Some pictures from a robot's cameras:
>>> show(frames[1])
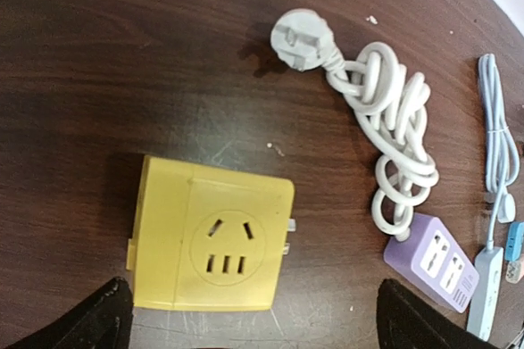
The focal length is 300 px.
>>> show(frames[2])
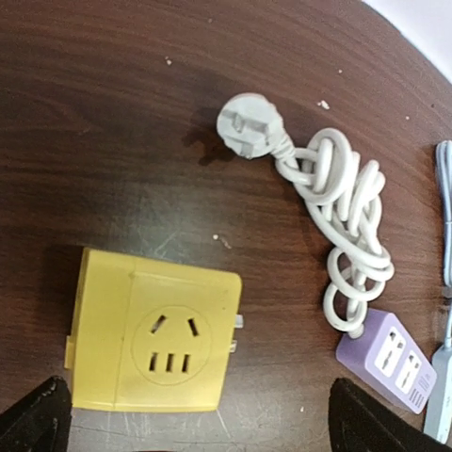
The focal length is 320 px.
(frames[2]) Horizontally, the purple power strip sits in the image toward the right.
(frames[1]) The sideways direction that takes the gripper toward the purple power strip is right.
